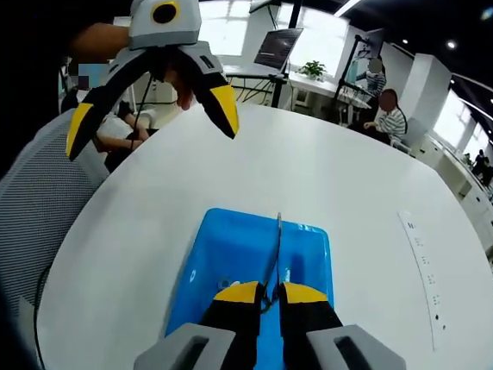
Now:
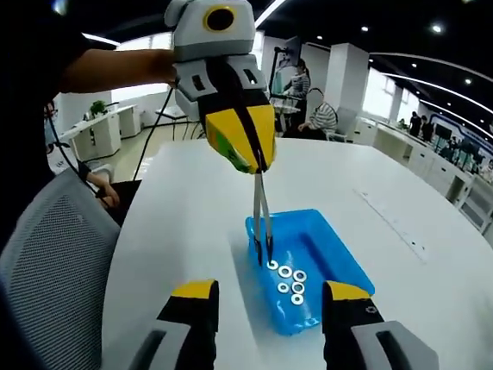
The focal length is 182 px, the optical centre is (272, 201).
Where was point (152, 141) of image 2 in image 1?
hidden
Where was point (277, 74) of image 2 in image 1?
[353, 63]
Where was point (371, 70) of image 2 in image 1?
[451, 92]
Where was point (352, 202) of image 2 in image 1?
[389, 230]
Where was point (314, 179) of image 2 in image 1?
[354, 183]
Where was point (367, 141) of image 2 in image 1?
[430, 162]
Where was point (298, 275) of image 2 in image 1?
hidden
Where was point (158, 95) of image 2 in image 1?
[230, 56]
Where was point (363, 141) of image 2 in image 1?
[426, 161]
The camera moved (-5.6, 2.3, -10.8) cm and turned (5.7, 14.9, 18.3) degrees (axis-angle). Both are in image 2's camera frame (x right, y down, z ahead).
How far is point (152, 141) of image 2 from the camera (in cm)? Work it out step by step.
In image 1: hidden, so can't triangulate
Depth ≈ 269.9 cm
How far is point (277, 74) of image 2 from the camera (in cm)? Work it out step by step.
In image 1: (353, 63)
Lens distortion: too large to triangulate
Depth ≈ 156.1 cm
